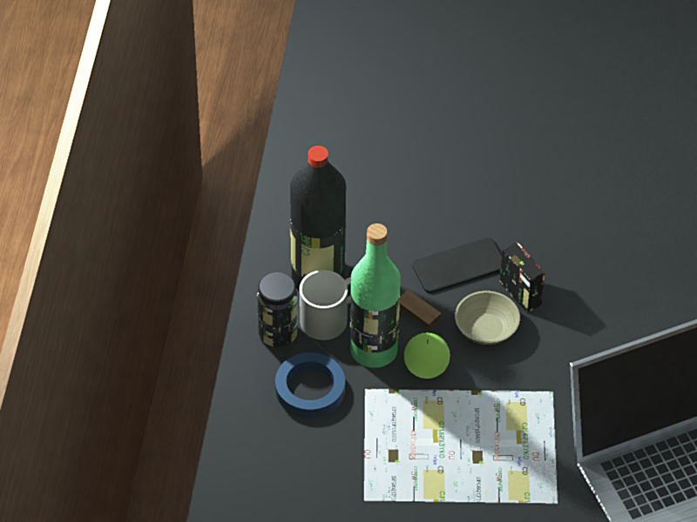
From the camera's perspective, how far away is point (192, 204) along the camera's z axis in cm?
540.7

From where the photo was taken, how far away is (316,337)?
4339 mm

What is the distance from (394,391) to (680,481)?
472 millimetres

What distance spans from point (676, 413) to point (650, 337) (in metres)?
0.175

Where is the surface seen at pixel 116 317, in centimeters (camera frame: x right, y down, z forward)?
(-39.8, 9.6, 463.7)

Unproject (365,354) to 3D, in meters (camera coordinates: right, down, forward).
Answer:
(0.027, 0.149, 4.285)

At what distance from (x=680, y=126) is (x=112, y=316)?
102.4 cm

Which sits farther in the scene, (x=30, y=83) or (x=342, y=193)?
(x=30, y=83)

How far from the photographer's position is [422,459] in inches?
165.33

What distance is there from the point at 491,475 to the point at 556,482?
3.94 inches

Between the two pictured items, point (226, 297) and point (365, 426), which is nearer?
point (365, 426)

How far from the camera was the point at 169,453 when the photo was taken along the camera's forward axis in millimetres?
5095

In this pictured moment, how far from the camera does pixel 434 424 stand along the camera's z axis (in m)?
4.240

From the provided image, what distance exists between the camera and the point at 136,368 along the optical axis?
193.95 inches

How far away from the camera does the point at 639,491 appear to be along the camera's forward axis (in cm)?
415.1

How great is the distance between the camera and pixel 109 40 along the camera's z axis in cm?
426.4

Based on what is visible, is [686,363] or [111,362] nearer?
[686,363]

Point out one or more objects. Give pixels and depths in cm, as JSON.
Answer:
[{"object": "mug", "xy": [323, 304], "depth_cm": 438.0}, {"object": "block", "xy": [419, 310], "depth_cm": 436.0}]
